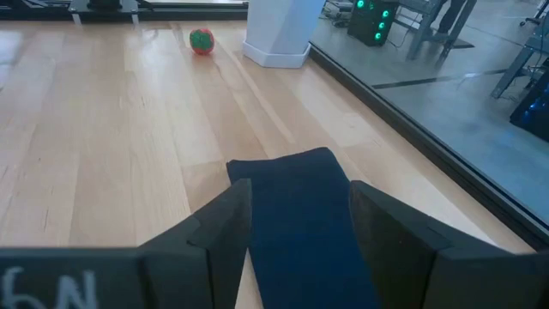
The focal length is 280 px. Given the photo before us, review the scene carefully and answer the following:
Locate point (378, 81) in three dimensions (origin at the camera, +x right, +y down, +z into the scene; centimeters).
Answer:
(91.4, -62.0, 241.6)

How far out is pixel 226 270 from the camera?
0.250 ft

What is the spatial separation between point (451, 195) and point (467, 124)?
2.126 m

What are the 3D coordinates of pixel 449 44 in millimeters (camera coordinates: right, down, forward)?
(2005, -1239, 3140)

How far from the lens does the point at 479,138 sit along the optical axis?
190.0 cm

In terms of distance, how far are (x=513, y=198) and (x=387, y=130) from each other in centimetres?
15.8

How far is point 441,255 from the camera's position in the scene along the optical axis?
0.186ft

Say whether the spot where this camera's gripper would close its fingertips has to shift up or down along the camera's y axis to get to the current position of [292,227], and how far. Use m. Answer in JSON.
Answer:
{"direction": "down", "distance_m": 0.043}

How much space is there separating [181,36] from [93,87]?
9.80 inches

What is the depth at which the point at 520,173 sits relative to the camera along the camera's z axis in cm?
164.9

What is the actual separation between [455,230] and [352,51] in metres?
3.142

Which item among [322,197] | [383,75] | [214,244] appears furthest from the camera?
[383,75]

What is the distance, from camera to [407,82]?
2.468 metres

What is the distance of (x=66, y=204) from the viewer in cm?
23.9

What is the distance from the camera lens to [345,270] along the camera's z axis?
8.30 inches

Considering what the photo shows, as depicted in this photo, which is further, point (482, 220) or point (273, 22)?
point (273, 22)

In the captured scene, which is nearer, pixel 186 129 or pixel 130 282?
pixel 130 282

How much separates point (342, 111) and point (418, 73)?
2688 mm

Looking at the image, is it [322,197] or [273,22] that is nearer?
[322,197]

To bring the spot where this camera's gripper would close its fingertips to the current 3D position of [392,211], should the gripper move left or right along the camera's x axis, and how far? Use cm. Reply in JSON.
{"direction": "right", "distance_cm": 2.3}

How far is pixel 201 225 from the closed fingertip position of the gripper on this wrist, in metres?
0.047

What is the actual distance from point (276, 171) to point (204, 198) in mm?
74

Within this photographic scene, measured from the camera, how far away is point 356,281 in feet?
0.671

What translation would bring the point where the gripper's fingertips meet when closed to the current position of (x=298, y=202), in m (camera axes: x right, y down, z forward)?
(0.013, 0.025, 0.144)

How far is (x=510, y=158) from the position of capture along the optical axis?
1762 millimetres

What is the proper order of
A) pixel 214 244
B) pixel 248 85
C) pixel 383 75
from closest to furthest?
pixel 214 244 → pixel 248 85 → pixel 383 75

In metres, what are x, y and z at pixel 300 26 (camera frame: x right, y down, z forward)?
(0.045, -0.211, 0.462)
